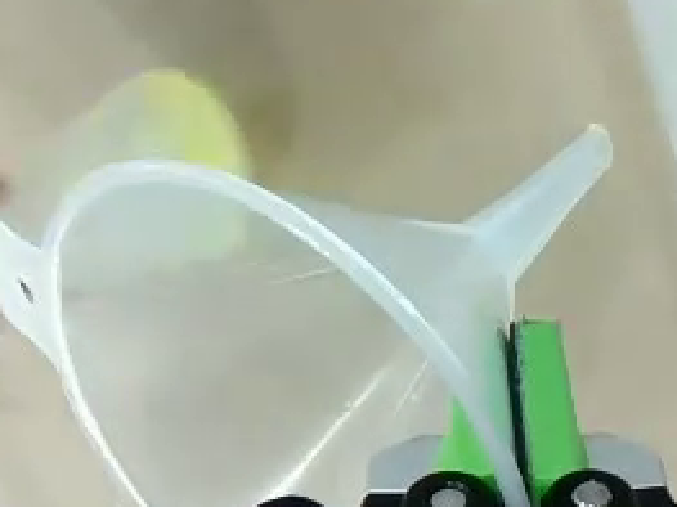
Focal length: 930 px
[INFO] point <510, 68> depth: 16.5 in.
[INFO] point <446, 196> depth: 18.4 in.
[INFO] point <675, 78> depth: 14.7 in.
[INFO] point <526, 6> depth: 15.9 in.
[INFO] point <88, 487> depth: 32.2 in.
